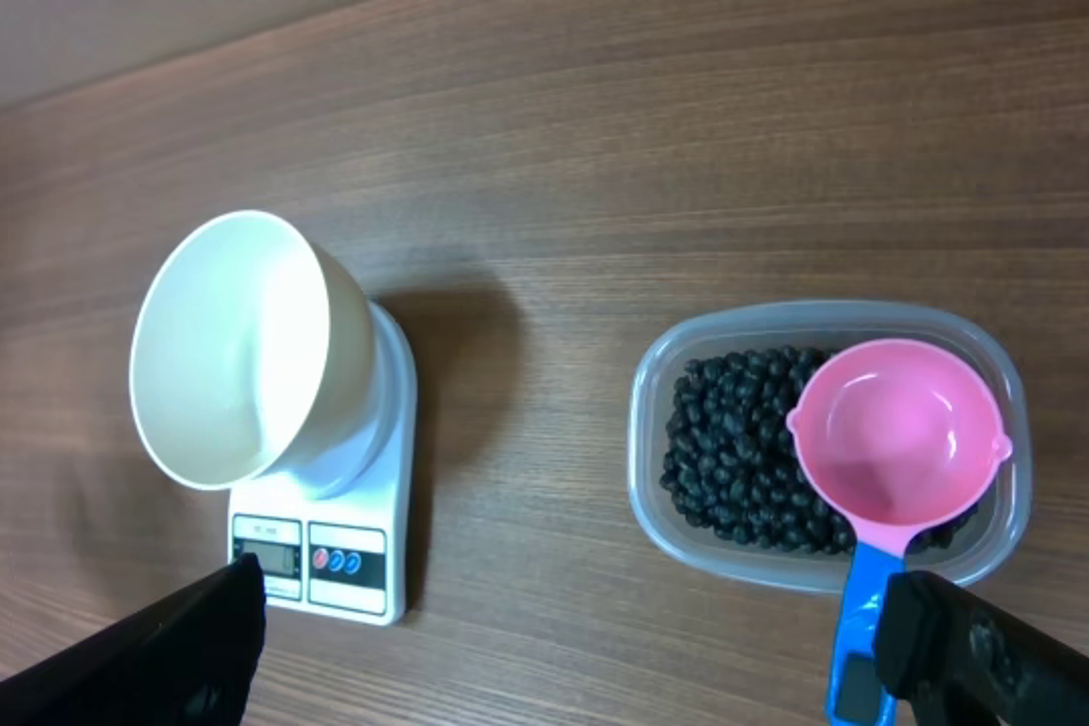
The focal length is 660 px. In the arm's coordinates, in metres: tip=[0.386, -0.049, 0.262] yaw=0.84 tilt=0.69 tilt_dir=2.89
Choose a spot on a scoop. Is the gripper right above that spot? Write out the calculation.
Scoop: at (896, 416)
Where the gripper would land: (758, 517)
Error right in the image ≈ 0.060 m
Error up in the image ≈ 0.044 m
Image right, in the arm's axes = (cos(yaw), sin(yaw)) = (cos(0.84), sin(0.84)) = (0.667, 0.745)
Image up, in the arm's axes = (-sin(yaw), cos(yaw)) = (-0.745, 0.667)
Move = error right * image right + error up * image up = 0.060 * (0.667, 0.745) + 0.044 * (-0.745, 0.667) = (0.007, 0.074) m
Goal = tip + move = (0.386, -0.049) + (0.007, 0.074) = (0.393, 0.025) m
Distance to move = sqrt(0.007^2 + 0.074^2) = 0.074 m
Lined up (within 0.02 m)? 0.074 >= 0.02, so no
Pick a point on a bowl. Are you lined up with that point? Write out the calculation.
Bowl: at (805, 323)
Where the gripper would land: (758, 517)
Error right in the image ≈ 0.025 m
Error up in the image ≈ 0.086 m
Image right, in the arm's axes = (cos(yaw), sin(yaw)) = (cos(0.84), sin(0.84)) = (0.667, 0.745)
Image up, in the arm's axes = (-sin(yaw), cos(yaw)) = (-0.745, 0.667)
Move = error right * image right + error up * image up = 0.025 * (0.667, 0.745) + 0.086 * (-0.745, 0.667) = (-0.047, 0.076) m
Goal = tip + move = (0.386, -0.049) + (-0.047, 0.076) = (0.339, 0.027) m
Distance to move = sqrt((-0.047)^2 + 0.076^2) = 0.089 m
Lined up (within 0.02 m)? 0.089 >= 0.02, so no
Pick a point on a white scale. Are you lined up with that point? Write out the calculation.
White scale: at (317, 515)
Where the gripper would land: (758, 517)
Error right in the image ≈ -0.293 m
Error up in the image ≈ -0.009 m
Image right, in the arm's axes = (cos(yaw), sin(yaw)) = (cos(0.84), sin(0.84)) = (0.667, 0.745)
Image up, in the arm's axes = (-sin(yaw), cos(yaw)) = (-0.745, 0.667)
Move = error right * image right + error up * image up = -0.293 * (0.667, 0.745) + (-0.009) * (-0.745, 0.667) = (-0.189, -0.224) m
Goal = tip + move = (0.386, -0.049) + (-0.189, -0.224) = (0.197, -0.273) m
Distance to move = sqrt((-0.189)^2 + (-0.224)^2) = 0.293 m
Lined up (within 0.02 m)? 0.293 >= 0.02, so no
